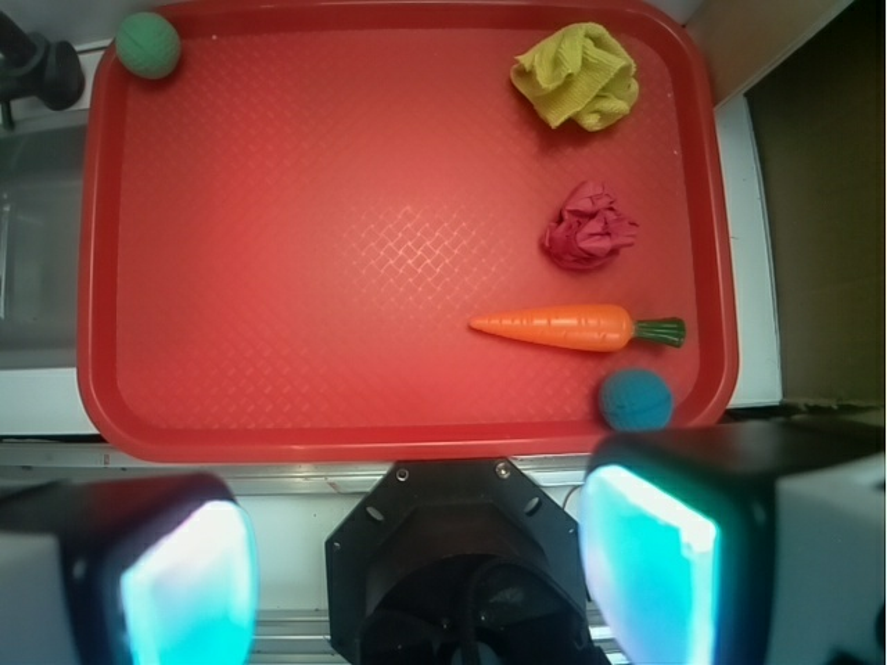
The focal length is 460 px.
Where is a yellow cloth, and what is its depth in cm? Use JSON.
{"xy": [578, 76], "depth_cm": 25.5}
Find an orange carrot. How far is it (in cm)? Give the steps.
Pixel: (561, 329)
Endpoints: (471, 329), (685, 329)
Size in the image = 685 - 471 = 214 px
True size ≈ 12.8 cm
Depth = focal length · true size / size in the image = 460 · 12.8 / 214 = 27.5 cm
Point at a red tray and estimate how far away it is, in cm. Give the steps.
Pixel: (306, 277)
Endpoints: (82, 231), (726, 231)
Size in the image = 726 - 82 = 644 px
True size ≈ 41.0 cm
Depth = focal length · true size / size in the image = 460 · 41.0 / 644 = 29.3 cm
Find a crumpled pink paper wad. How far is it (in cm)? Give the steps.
Pixel: (589, 229)
Endpoints: (555, 264), (616, 203)
Size in the image = √((616 - 555)² + (264 - 203)²) = 86 px
True size ≈ 5.0 cm
Depth = focal length · true size / size in the image = 460 · 5.0 / 86 = 26.7 cm
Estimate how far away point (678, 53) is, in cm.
29.5
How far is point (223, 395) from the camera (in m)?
0.283
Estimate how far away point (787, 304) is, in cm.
29.4
